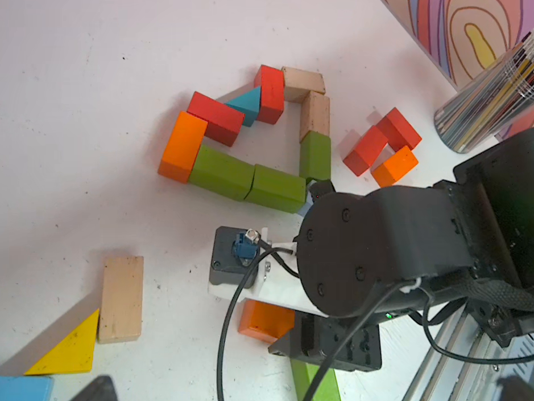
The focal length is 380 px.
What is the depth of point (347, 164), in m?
0.504
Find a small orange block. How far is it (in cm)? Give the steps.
Pixel: (400, 164)
Edge pixels: (376, 181), (414, 154)
Apparent size = sqrt((414 - 376)**2 + (181 - 154)**2) = 47 px
Actual size ~ 6.4 cm
Distance from the camera = focal length * actual size / apparent size = 380 * 6.4 / 47 = 51.7 cm
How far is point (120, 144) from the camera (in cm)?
38.3
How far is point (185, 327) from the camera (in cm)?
33.9
